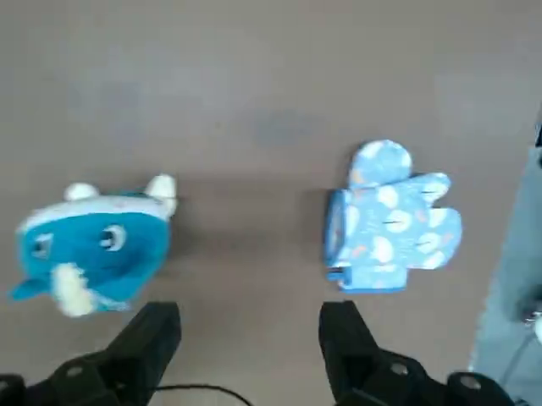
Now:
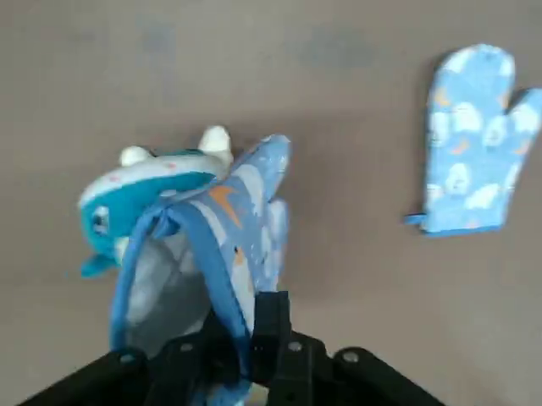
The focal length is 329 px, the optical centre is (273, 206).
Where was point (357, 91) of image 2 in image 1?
[291, 162]
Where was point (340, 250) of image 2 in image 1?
[265, 300]
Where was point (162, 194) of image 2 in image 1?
[108, 228]
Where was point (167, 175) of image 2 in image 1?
[115, 212]
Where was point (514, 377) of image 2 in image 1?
out of view
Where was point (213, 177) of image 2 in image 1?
[159, 218]
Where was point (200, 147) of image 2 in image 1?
[146, 191]
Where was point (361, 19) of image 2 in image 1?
[298, 106]
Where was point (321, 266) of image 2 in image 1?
[246, 314]
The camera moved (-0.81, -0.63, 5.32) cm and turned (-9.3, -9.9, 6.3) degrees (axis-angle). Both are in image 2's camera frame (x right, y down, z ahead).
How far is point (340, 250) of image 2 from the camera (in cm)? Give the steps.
Same point in image 1: (265, 300)
Lens distortion: small
Without the rotation = (265, 300) rotated by (9.3, 9.9, -6.3) degrees = (329, 242)
Disparity in x = 329 - 340 = -11 px
Pixels from centre = 329 - 273 = 56 px
Depth = (focal length · move right - pixels from centre · move ahead) / disparity = (329 · (-0.81) - 56 · 5.32) / (-11) = (-266.49 - 297.92) / (-11) = -564.41 / (-11) = 51.3 cm
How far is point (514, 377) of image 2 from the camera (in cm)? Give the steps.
Same point in image 1: out of view, so can't triangulate
Depth by eye ≈ 66.5 cm
